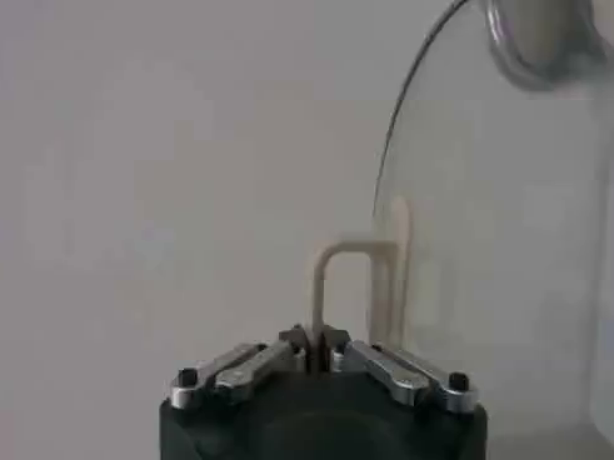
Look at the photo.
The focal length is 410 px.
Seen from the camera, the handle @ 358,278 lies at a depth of 57.5 cm.
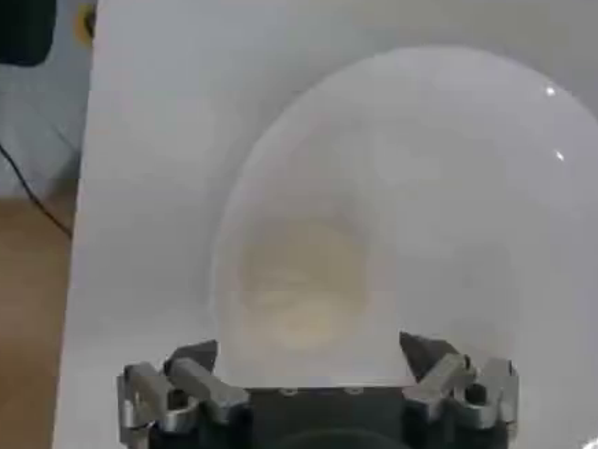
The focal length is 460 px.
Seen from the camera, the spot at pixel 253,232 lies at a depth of 29.2 cm.
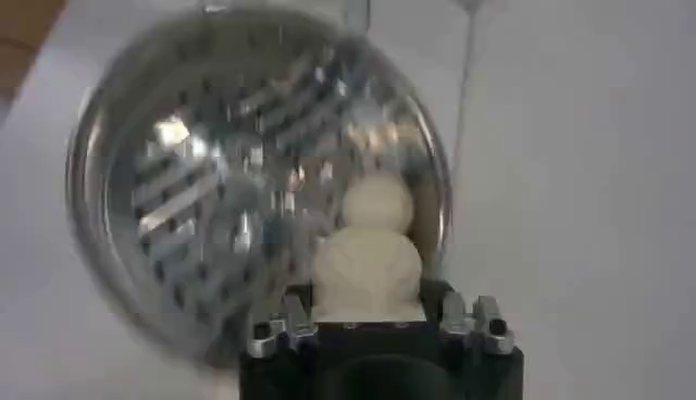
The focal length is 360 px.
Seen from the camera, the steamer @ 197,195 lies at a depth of 30.9 cm.
